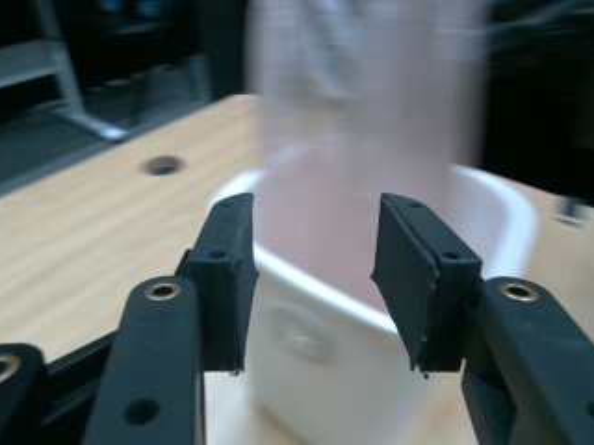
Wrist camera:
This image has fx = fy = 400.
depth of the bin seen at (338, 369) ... 17.6 cm
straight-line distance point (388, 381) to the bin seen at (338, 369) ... 2.2 cm
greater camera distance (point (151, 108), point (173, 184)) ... point (151, 108)
